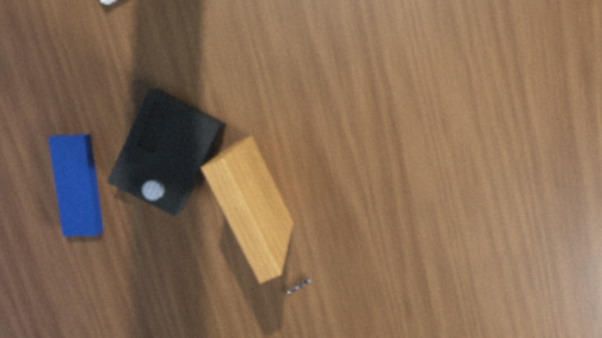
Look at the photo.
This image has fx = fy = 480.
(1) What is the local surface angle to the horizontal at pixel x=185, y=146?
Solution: 0°.
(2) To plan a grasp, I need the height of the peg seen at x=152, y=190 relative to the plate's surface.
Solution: 7 mm.
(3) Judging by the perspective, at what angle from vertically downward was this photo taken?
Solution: 11°.
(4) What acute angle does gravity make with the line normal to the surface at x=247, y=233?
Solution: 0°.
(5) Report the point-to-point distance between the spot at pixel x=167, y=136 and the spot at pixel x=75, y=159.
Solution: 87 mm.
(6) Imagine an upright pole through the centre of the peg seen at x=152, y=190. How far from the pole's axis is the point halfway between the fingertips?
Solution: 139 mm.
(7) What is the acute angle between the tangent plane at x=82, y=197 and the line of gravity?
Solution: 90°.
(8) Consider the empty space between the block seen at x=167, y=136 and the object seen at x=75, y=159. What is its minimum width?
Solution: 20 mm.
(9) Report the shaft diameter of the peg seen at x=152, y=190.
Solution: 16 mm.
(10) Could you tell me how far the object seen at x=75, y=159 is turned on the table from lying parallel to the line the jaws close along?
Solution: 88°.
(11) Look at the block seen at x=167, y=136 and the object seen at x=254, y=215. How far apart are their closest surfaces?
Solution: 14 mm.
